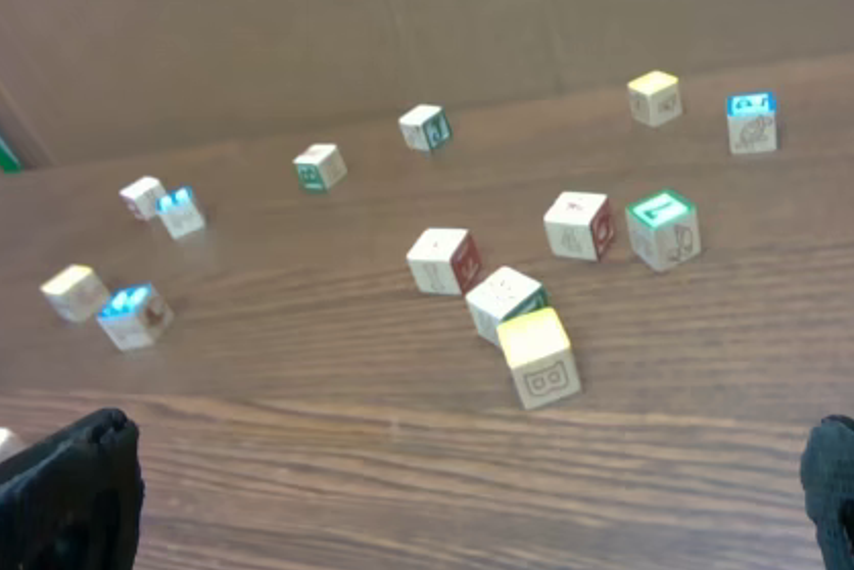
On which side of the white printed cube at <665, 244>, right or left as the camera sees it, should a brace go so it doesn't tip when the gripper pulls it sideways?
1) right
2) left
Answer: 2
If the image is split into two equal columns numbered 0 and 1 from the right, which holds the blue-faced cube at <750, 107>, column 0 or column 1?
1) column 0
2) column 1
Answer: 1
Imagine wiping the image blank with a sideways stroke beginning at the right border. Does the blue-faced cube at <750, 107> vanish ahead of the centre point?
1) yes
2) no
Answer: 1
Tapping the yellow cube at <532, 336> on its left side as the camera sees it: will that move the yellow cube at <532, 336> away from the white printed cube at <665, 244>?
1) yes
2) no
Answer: 2
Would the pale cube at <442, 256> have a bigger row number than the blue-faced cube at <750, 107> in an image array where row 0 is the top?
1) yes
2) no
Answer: 1
